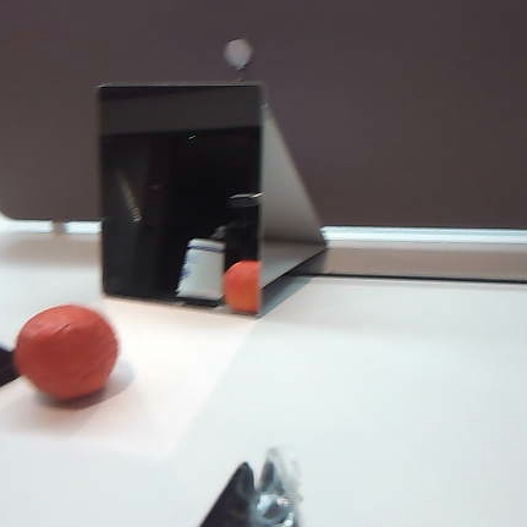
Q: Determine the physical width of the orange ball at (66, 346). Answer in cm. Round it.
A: 7
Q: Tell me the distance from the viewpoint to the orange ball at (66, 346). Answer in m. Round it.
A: 0.41
